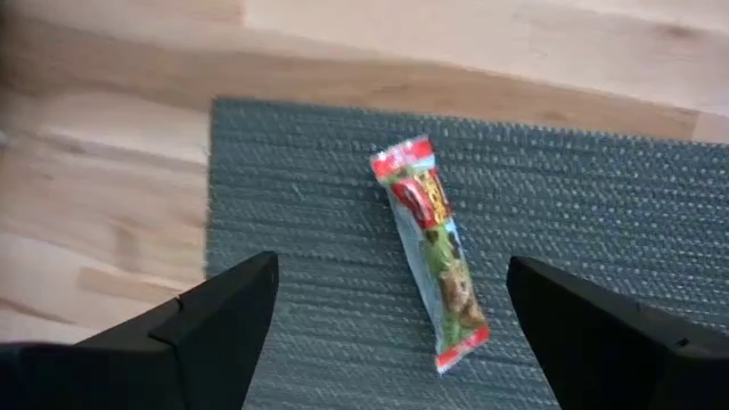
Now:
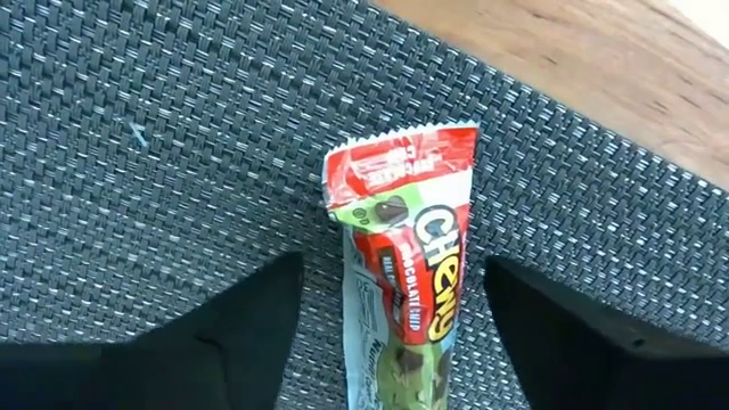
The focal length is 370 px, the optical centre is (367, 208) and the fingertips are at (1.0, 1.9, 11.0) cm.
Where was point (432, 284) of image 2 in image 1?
[429, 199]
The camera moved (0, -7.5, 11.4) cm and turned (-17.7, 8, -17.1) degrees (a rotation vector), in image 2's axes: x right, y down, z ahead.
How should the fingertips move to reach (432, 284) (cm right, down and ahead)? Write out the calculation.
Same point in image 1: (429, 199)
Lens distortion: small
Corrected for the turn = (429, 199) rotated by (17.7, -8, 17.1) degrees = (396, 95)
Parallax in y = 95 - 284 = -189 px
Pixels from centre = 95 - 208 = -113 px
Depth = (focal length · move down - pixels from centre · move ahead) / parallax = (370 · (-7.5) - (-113) · 11.4) / (-189) = (-2775 - (-1288.2)) / (-189) = -1486.8 / (-189) = 7.9 cm
Right of the camera = (x - centre x) · depth / focal length = (432 - 367) · 7.9 / 370 = 1.4 cm
Down from the camera = (y - centre y) · depth / focal length = (284 - 208) · 7.9 / 370 = 1.6 cm
Offset = (right, down, depth) - fingertips = (1.4, 1.6, 7.9) - (1.0, 1.9, 11.0) = (0.4, -0.3, -3.1) cm
If I closed now, would that point be between the fingertips? maybe
